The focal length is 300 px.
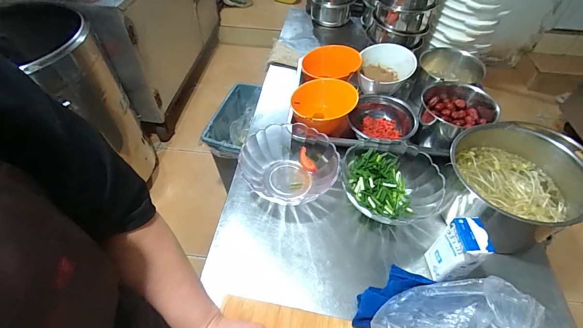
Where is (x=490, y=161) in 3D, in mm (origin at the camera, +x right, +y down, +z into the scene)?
(406, -4, 614)

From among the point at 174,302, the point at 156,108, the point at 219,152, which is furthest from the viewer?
the point at 156,108

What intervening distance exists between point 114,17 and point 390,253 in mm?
1503

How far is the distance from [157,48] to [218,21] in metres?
1.000

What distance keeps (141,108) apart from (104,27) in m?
0.413

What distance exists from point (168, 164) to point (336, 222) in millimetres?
1363

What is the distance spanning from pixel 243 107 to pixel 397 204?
1.026 m

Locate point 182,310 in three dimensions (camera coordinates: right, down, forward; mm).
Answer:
(-137, 184, 379)

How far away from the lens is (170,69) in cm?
186.3

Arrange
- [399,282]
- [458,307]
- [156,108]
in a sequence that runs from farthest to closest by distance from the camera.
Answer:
1. [156,108]
2. [399,282]
3. [458,307]

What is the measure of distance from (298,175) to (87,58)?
113.4cm

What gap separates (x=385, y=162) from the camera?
0.653 m

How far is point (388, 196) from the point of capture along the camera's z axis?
0.619 meters

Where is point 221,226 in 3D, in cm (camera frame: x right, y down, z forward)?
(-13.3, 11.8, 56.9)

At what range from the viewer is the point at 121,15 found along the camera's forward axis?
1.351 m

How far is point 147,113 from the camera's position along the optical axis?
5.487 ft

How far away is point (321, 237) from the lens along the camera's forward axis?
567mm

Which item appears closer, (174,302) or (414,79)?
(174,302)

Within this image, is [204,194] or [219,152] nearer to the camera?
[219,152]

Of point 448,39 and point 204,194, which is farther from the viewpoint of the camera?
point 204,194

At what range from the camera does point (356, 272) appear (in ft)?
1.729

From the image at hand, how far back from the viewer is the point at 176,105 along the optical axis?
6.418 ft

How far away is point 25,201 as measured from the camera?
211mm
